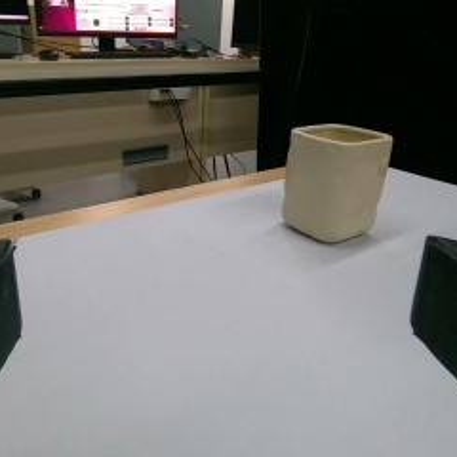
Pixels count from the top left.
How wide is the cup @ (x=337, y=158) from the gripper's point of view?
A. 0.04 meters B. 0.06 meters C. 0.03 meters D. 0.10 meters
D
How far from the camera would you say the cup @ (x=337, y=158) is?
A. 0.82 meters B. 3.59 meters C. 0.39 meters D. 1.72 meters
C
